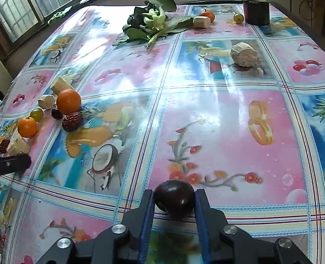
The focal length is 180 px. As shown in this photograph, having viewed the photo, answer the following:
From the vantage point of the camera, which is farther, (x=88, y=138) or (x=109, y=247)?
(x=88, y=138)

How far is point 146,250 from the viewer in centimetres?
7.1

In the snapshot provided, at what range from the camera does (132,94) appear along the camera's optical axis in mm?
226

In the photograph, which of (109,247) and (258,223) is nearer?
(109,247)

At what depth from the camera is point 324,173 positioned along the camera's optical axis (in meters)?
0.102

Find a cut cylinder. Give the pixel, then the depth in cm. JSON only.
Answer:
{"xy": [201, 22], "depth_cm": 31.1}

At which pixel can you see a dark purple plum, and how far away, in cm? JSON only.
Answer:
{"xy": [174, 199], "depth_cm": 10.7}

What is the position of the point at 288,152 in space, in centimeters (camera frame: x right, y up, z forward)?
(10.4, -1.4, 12.5)

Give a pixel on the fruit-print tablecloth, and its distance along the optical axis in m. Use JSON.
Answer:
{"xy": [220, 120], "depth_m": 0.165}

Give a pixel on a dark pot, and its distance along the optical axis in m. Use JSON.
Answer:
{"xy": [257, 12], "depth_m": 0.277}

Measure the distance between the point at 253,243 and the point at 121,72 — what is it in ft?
0.897

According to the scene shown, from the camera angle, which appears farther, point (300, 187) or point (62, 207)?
point (62, 207)

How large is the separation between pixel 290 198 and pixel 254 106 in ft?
0.313

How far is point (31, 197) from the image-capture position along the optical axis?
0.552 feet

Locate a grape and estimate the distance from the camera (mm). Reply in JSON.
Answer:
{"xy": [238, 17], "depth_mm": 305}

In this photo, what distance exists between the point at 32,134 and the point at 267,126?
0.312 metres

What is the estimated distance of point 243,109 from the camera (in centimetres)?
16.6

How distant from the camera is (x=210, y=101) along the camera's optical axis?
0.185 metres

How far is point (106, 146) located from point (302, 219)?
188mm

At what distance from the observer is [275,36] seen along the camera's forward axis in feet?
0.829

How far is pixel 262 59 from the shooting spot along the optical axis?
0.211 metres

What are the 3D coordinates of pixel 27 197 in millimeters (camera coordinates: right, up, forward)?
(-167, -74, 170)
